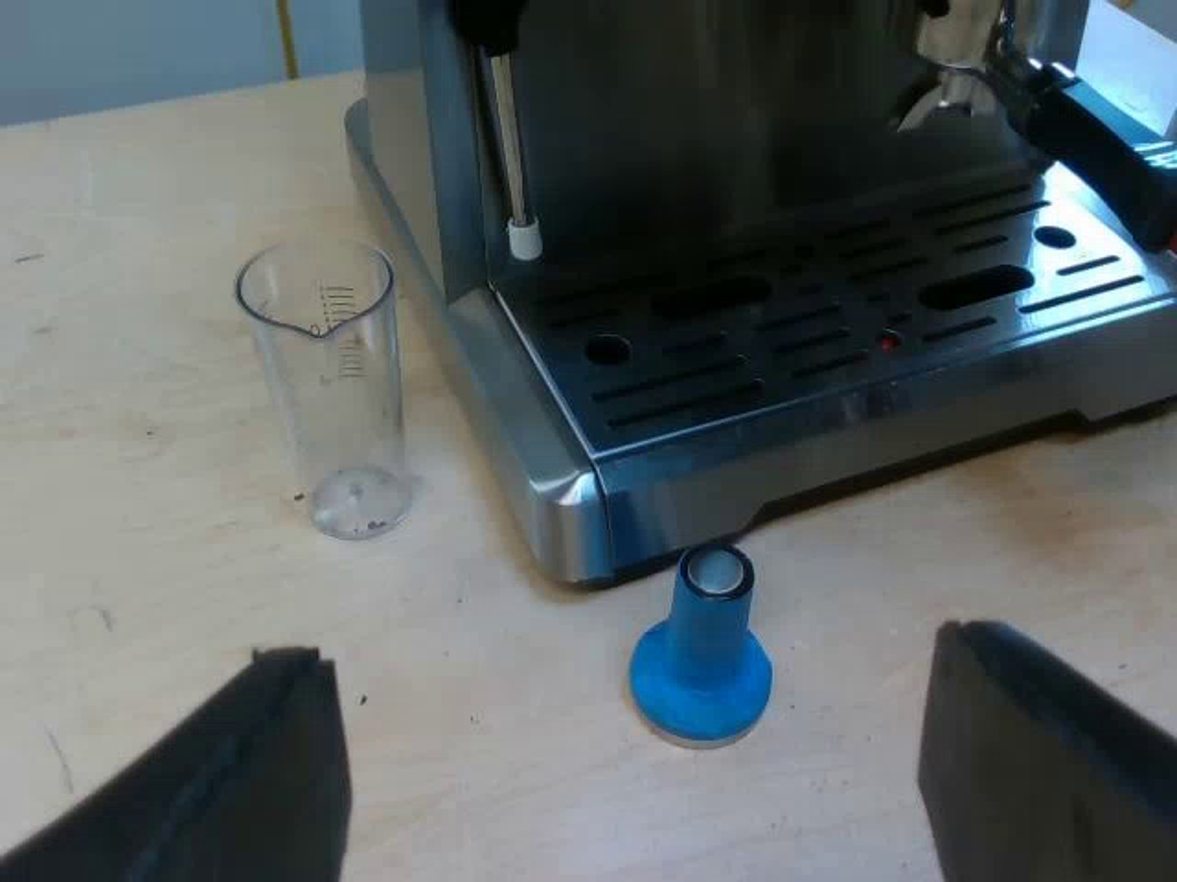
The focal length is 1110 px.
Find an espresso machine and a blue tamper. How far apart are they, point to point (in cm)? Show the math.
Espresso machine: pixel (736, 276), depth ≈ 48.5 cm
Blue tamper: pixel (701, 653), depth ≈ 36.7 cm
Gap in the image plane ≈ 14.7 cm
Depth gap = 48.5 − 36.7 = 11.8 cm
Distance = √(gap in the image plane² + depth gap²) = √(14.7² + 11.8²) = 18.9 cm
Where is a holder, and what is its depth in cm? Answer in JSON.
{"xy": [1087, 138], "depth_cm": 37.5}
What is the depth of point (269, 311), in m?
0.39
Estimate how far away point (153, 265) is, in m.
0.57
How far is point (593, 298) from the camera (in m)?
0.47
